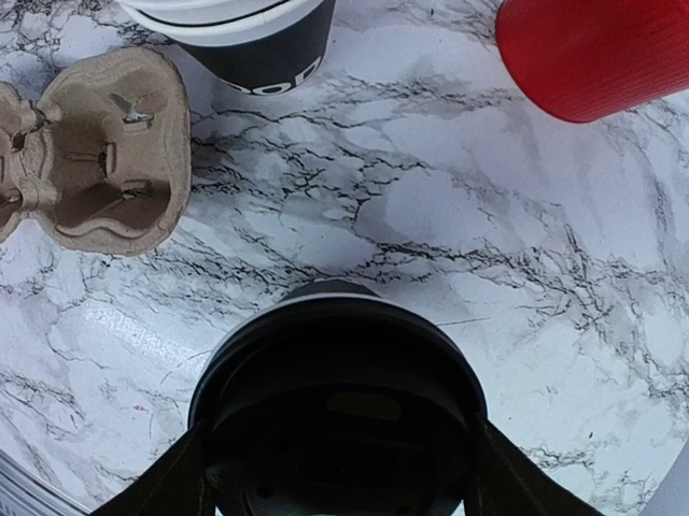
[INFO] lens-to-pixel (606, 73) distance: 13.3 cm
[INFO] direct distance pixel (118, 212)–pixel (52, 118): 7.7 cm
[INFO] pixel (447, 87) → pixel (406, 327) length: 17.0 cm
[INFO] depth at pixel (406, 327): 8.7 cm
[INFO] pixel (212, 194) or pixel (118, 212) farther away: pixel (212, 194)
